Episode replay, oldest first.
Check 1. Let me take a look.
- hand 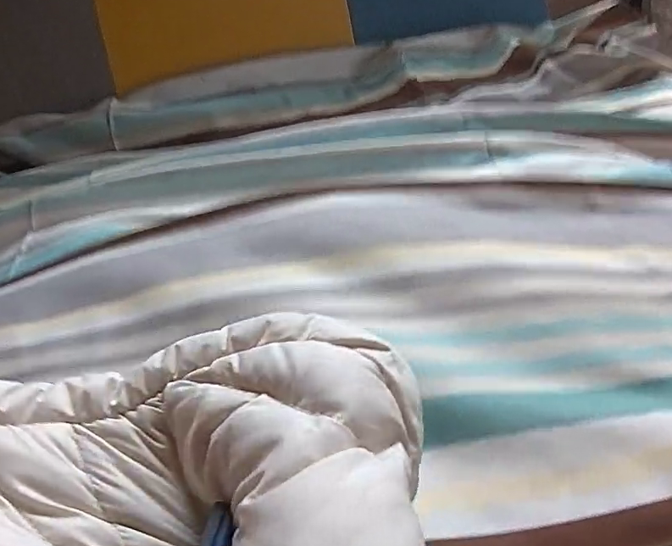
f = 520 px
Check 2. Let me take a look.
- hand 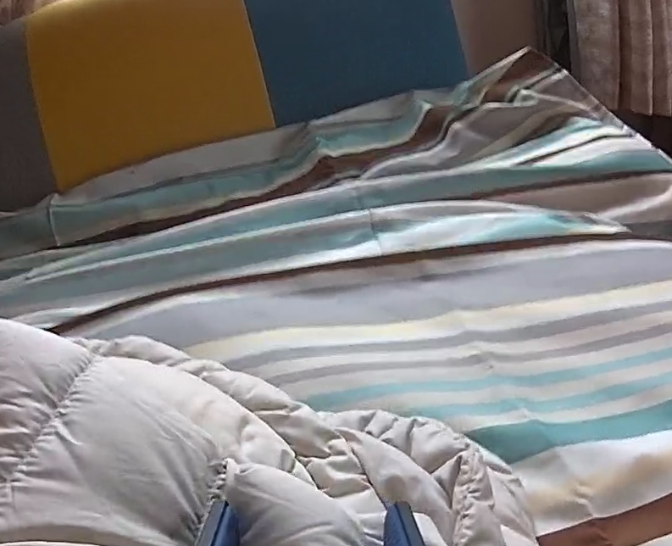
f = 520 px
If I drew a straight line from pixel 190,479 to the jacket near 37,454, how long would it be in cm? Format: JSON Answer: {"answer_cm": 4.1}
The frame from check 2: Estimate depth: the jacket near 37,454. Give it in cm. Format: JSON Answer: {"answer_cm": 10.9}
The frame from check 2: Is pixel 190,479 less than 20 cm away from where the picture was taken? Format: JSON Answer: {"answer": true}
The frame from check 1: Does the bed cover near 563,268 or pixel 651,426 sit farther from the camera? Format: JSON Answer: {"answer": "bed cover near 563,268"}
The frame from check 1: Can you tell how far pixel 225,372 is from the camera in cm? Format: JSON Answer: {"answer_cm": 12.9}
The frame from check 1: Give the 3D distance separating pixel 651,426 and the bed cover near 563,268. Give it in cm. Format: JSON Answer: {"answer_cm": 9.2}
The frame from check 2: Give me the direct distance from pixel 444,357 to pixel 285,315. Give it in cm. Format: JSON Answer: {"answer_cm": 9.4}
